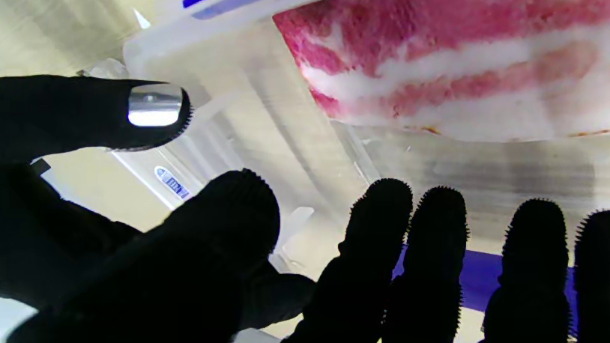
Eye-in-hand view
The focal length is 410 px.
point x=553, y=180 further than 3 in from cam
Yes
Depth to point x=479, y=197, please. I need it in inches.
The depth is 6.6 in.
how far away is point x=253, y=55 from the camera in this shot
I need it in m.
Its depth is about 0.198 m.
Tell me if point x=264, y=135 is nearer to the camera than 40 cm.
Yes
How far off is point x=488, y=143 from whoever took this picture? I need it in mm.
Point x=488, y=143 sits about 147 mm away.
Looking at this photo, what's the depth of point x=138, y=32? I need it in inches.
9.7 in or so.
